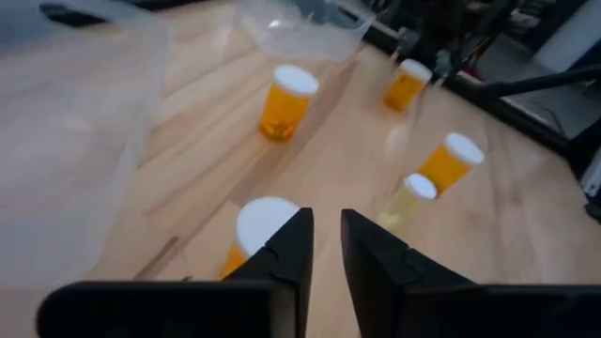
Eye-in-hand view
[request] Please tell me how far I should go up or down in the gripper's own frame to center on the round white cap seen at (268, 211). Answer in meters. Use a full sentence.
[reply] The up/down move of the end effector in its own frame that lines it up with the round white cap seen at (268, 211) is 0.024m down.
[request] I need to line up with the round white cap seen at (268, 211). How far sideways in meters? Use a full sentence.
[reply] The horizontal offset in the image from the tool tip to the round white cap seen at (268, 211) is 0.030m to the left.
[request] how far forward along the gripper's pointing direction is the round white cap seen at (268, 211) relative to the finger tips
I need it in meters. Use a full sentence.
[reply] The fingertips would come level with the round white cap seen at (268, 211) after a forward move of 0.056m.
